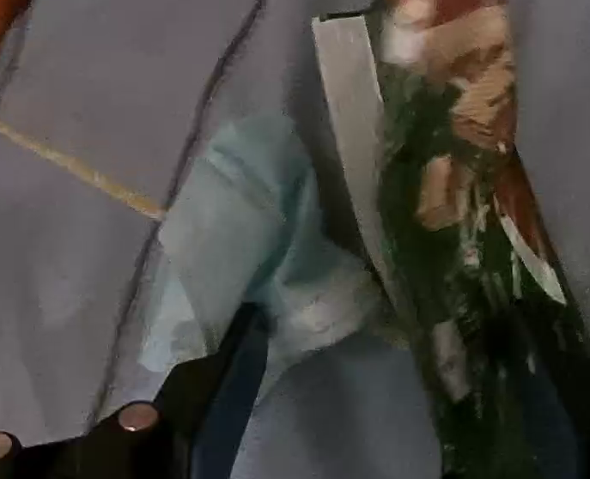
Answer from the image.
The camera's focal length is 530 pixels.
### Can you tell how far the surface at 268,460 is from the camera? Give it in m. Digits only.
0.165

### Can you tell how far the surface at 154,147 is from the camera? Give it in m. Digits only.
0.218

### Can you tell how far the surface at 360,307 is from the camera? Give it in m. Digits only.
0.140

